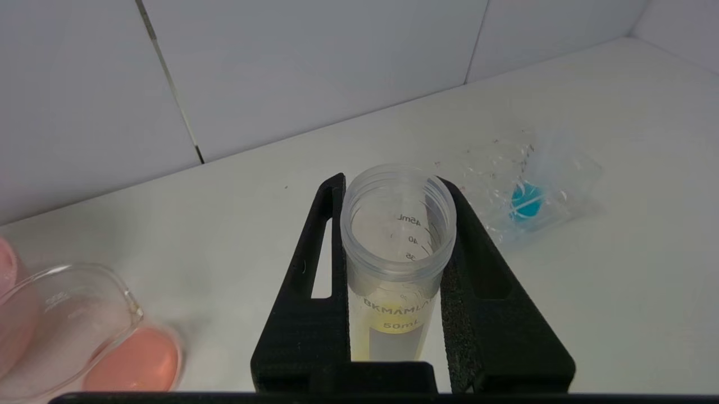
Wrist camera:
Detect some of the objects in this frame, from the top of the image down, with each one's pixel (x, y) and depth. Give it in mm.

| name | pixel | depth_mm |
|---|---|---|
| clear plastic bag | [542, 192] | 426 |
| clear glass beaker | [74, 327] | 309 |
| pink round container | [150, 358] | 293 |

